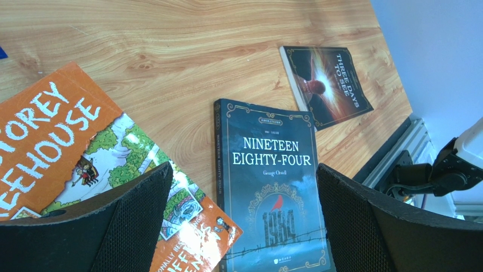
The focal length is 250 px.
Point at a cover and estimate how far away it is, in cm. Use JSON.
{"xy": [319, 66], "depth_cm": 43.4}
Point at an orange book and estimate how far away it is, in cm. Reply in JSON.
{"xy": [76, 148], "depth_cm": 17.6}
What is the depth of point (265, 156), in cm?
30.3
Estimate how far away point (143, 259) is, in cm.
10.8
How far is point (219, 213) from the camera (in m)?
0.222
